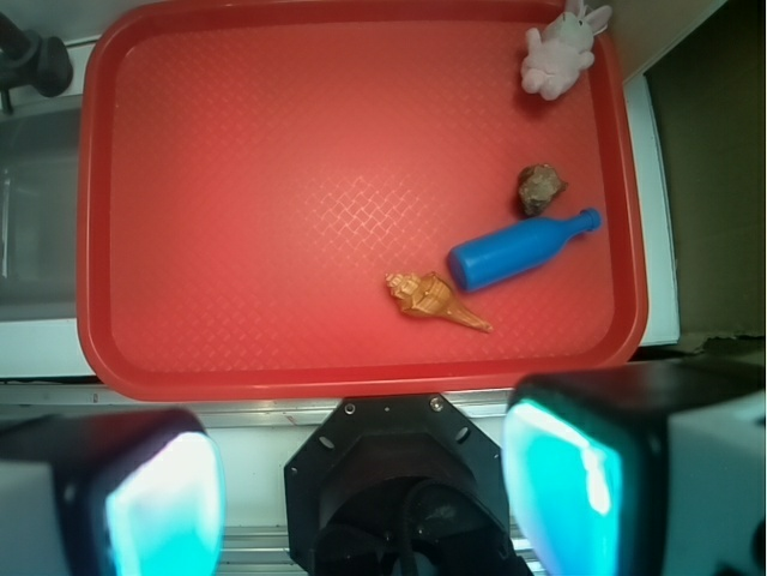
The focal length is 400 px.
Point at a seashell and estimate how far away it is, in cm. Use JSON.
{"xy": [434, 299], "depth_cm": 26.9}
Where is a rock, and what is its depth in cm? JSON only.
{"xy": [542, 187], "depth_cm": 26.9}
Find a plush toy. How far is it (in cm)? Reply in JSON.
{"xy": [560, 51], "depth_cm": 27.6}
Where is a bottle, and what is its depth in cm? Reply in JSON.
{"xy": [521, 251], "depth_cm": 26.5}
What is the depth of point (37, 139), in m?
0.307
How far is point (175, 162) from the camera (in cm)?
29.6
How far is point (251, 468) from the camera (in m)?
0.284
